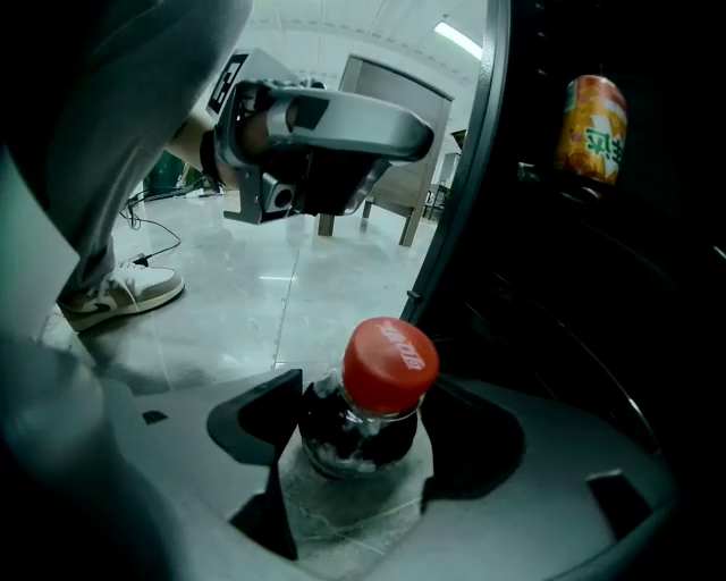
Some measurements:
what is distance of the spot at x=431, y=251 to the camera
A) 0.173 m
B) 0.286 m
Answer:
A
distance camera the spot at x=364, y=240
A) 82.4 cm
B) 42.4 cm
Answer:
A
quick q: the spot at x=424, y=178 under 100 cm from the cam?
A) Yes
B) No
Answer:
A
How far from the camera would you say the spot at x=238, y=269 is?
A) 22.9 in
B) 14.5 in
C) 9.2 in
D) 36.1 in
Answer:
B
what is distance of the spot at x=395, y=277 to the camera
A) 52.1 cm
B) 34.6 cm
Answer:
A
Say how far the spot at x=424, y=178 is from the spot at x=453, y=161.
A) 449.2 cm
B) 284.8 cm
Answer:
A
